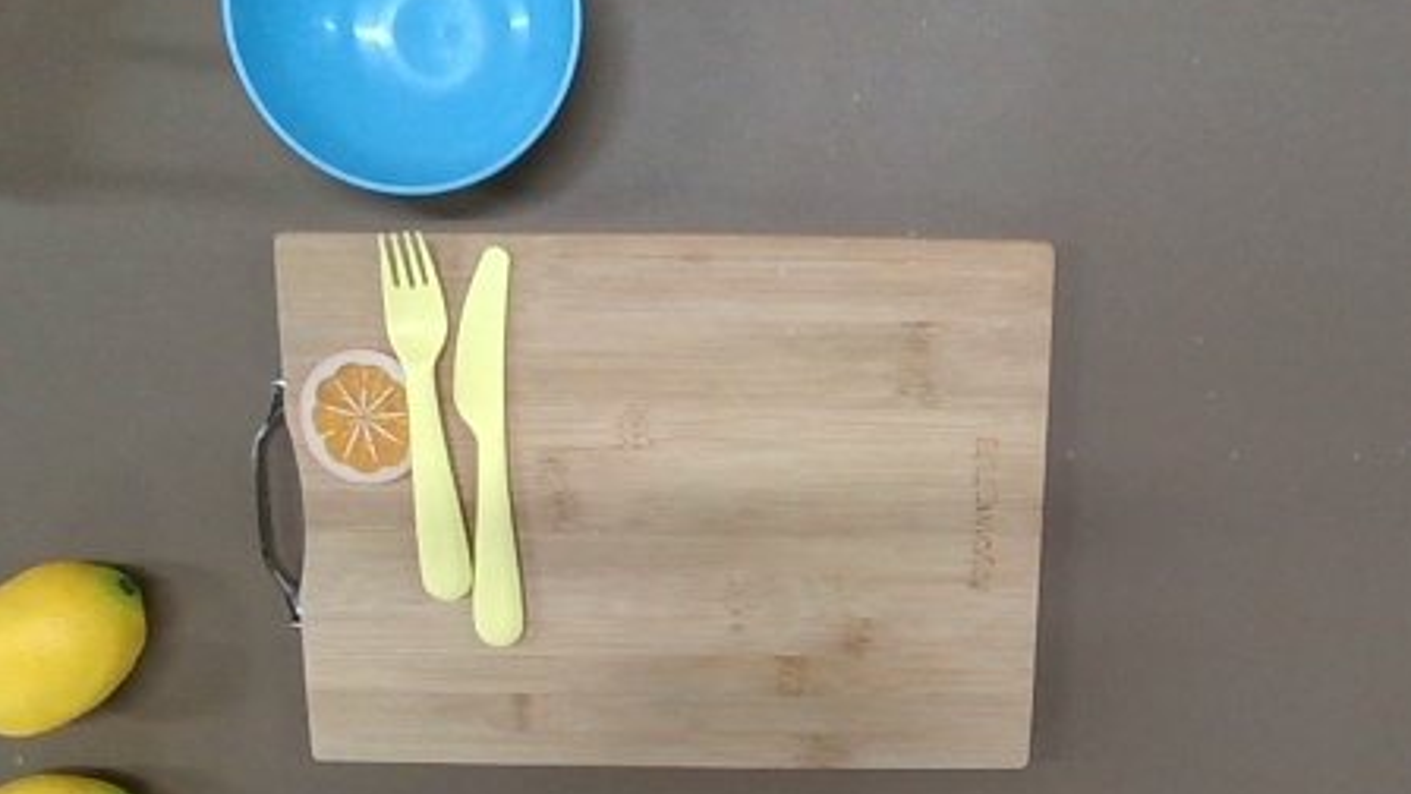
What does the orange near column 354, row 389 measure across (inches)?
Around 1.8 inches.

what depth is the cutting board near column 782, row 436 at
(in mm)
Around 526 millimeters.

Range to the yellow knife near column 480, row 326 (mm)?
Around 513 millimeters.

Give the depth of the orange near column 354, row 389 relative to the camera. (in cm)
Around 51.8 centimeters.

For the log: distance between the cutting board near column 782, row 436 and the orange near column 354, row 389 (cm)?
Around 18.3 centimeters.

